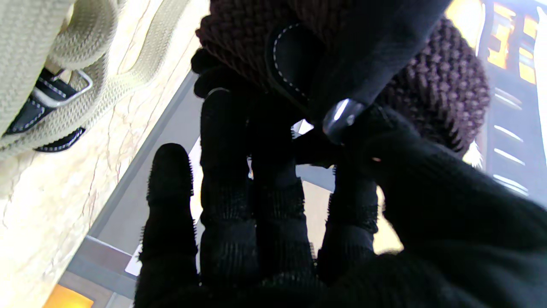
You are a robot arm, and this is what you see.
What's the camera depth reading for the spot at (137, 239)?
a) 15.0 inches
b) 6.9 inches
a) 15.0 inches
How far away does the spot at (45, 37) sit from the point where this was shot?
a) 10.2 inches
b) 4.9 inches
b) 4.9 inches
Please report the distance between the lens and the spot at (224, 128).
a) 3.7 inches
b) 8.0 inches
a) 3.7 inches
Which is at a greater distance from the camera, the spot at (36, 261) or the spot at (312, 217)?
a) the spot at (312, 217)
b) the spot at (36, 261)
a) the spot at (312, 217)
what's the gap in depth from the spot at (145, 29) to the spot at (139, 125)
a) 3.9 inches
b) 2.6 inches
a) 3.9 inches
